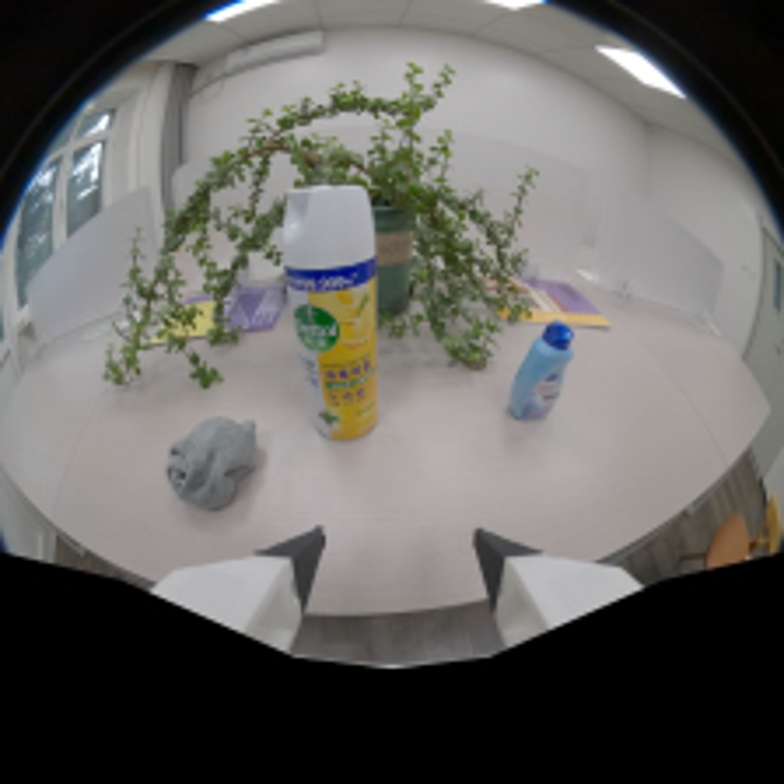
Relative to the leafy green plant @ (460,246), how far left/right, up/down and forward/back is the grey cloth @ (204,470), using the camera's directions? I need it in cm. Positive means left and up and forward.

24.6, -27.4, -19.7

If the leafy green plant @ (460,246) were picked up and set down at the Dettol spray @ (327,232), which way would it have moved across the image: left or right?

left

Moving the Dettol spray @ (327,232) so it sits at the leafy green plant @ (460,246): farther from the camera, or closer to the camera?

farther

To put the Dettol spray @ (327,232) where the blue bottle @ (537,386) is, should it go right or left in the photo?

right

